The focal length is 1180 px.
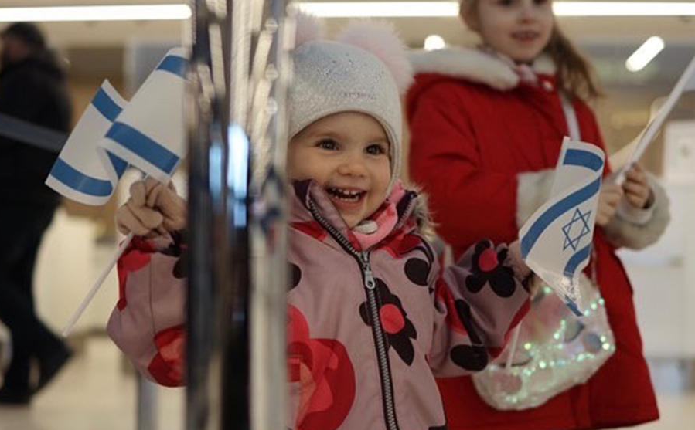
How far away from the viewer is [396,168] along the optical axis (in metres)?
1.41

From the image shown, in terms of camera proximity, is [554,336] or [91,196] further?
[554,336]

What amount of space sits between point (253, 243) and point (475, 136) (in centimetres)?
127

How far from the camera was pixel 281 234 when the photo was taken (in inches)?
25.4

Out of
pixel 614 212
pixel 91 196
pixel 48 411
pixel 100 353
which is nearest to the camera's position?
pixel 91 196

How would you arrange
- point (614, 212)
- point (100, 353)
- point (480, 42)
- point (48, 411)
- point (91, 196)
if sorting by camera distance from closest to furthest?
point (91, 196), point (614, 212), point (480, 42), point (48, 411), point (100, 353)

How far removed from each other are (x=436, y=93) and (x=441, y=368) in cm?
60

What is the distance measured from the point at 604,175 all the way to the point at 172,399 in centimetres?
338

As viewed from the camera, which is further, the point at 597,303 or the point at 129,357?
the point at 597,303

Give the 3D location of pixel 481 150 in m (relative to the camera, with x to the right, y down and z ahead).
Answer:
(0.21, -0.10, 1.88)

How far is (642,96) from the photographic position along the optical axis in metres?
7.74

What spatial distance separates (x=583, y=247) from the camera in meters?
1.25

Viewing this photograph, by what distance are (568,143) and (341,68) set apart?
0.92 feet

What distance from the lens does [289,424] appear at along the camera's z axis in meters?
1.25

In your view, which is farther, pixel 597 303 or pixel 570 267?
pixel 597 303

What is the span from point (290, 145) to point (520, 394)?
0.60 metres

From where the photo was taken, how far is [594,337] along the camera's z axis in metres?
1.79

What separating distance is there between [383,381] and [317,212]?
0.20 metres

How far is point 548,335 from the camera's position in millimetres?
1783

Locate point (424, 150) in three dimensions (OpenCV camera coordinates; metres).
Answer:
(0.12, -0.10, 1.88)

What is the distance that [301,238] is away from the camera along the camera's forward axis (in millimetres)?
1322

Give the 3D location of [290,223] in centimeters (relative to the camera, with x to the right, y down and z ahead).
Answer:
(-6, 1, 133)

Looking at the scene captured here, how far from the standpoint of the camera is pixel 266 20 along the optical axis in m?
0.65
